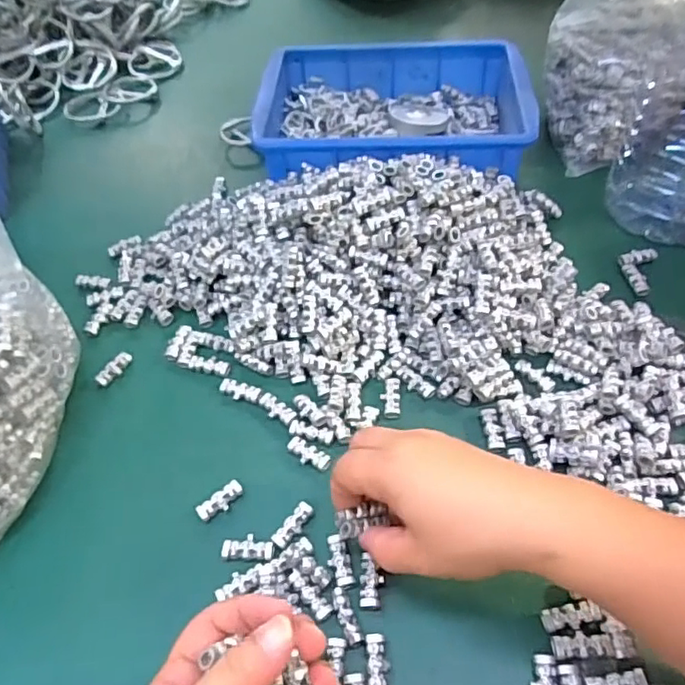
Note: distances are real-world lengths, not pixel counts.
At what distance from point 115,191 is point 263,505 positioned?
38.9 cm

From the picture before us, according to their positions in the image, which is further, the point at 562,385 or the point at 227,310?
the point at 227,310

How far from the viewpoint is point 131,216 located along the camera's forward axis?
58.1cm

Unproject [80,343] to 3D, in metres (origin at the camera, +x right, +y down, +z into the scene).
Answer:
(-0.201, 0.001, 0.456)

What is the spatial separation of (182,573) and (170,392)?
5.19 inches

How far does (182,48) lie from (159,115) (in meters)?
0.152

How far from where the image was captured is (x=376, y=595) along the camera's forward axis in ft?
1.072

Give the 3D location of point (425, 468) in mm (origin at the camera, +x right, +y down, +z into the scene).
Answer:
(40, 61, 286)

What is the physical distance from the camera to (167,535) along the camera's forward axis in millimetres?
364

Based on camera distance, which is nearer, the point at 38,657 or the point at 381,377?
the point at 38,657

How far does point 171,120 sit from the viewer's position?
2.181 ft

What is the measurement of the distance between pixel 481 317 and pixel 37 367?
0.296 metres

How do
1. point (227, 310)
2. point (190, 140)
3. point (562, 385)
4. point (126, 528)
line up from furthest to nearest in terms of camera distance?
point (190, 140)
point (227, 310)
point (562, 385)
point (126, 528)

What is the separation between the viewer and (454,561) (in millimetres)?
279

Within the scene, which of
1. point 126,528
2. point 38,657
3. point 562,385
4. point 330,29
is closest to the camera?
point 38,657

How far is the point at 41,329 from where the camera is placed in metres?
0.407

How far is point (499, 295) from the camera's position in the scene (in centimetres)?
43.0

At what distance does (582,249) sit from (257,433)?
30.7cm

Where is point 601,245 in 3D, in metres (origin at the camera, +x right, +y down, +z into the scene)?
(0.216, -0.081, 0.495)

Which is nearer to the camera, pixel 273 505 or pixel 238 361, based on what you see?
pixel 273 505

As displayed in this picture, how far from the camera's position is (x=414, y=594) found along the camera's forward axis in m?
0.334

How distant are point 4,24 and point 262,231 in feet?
1.550

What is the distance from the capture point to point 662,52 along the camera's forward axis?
53.4 centimetres
